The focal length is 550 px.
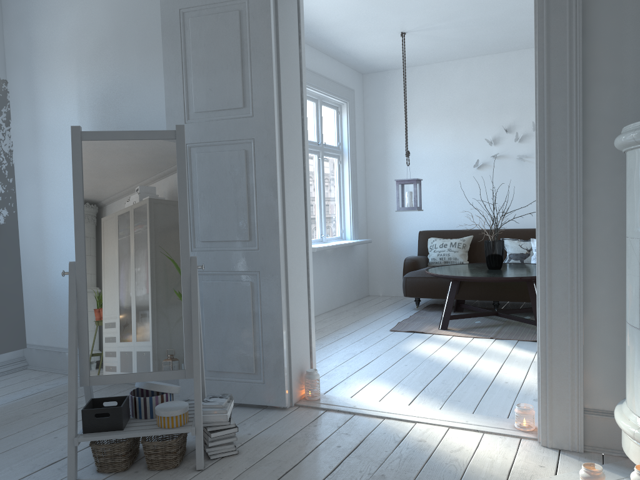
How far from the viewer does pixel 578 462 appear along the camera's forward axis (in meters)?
2.31

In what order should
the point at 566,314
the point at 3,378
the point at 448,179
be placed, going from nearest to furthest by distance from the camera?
the point at 566,314
the point at 3,378
the point at 448,179

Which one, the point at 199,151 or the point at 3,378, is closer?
the point at 199,151

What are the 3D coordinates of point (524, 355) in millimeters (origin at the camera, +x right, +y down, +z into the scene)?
(1483, 762, 4016)

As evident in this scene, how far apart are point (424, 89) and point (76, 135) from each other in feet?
16.5

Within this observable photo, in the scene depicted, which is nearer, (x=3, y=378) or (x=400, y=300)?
(x=3, y=378)

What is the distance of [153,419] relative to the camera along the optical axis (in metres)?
2.49

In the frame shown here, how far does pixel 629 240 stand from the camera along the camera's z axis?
79.0 inches

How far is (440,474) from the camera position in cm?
224

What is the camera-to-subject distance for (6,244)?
137 inches

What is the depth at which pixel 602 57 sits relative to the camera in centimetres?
231

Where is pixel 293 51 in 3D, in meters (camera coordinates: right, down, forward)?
(-0.15, -1.12, 3.11)

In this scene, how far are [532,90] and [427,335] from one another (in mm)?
3167

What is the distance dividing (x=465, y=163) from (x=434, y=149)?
41 cm

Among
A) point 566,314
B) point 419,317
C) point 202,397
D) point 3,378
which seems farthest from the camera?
point 419,317

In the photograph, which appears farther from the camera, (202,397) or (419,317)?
(419,317)

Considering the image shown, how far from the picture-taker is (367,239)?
6545 millimetres

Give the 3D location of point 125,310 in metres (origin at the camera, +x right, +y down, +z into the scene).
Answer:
(-0.86, 0.27, 2.45)

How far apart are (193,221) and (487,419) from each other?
189 cm

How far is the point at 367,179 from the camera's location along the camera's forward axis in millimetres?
7062

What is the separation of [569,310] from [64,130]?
334 cm

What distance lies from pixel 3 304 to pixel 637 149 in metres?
3.51

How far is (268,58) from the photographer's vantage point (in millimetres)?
2920
